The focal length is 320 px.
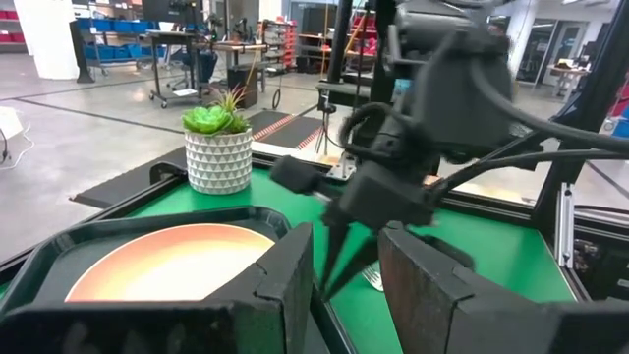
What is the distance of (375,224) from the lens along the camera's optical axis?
240mm

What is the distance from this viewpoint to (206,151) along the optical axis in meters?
0.62

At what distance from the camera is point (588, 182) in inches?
130.46

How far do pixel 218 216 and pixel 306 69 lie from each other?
18.445 feet

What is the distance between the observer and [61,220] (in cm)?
205.3

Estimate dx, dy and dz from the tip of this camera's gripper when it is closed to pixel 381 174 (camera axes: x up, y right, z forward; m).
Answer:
(0.024, 0.040, 0.138)

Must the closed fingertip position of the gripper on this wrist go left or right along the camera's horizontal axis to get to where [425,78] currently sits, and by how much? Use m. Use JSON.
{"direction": "right", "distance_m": 0.062}

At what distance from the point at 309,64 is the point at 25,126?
4111 mm

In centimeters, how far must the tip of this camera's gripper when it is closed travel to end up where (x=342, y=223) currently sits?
16.8

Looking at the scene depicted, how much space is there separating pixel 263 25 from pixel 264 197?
5.34 meters

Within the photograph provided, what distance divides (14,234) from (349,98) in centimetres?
217.1

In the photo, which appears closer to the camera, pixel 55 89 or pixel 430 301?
pixel 430 301

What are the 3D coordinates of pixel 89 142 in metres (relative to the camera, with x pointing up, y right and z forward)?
(0.392, -2.328, 3.226)

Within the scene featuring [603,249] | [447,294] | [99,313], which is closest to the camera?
[99,313]

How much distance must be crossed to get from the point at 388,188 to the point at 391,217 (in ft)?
0.07

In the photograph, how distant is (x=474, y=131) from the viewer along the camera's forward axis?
0.681 feet

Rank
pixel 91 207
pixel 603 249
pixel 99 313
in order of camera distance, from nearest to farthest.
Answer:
pixel 99 313, pixel 603 249, pixel 91 207

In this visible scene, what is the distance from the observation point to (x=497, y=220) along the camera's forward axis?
66.8cm

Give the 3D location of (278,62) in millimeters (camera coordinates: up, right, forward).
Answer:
(2074, -680, 5590)

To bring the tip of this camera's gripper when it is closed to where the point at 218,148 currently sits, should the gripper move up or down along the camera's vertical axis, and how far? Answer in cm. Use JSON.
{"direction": "up", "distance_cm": 8.1}

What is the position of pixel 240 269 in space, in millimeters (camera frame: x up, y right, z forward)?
(-132, -114, 470)

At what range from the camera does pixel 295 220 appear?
0.60 m

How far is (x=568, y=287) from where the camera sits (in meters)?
0.50

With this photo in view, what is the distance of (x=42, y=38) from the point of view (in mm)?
4694

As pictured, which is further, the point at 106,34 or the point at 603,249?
the point at 106,34

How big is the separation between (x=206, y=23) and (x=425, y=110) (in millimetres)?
5220

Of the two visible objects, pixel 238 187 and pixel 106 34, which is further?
pixel 106 34
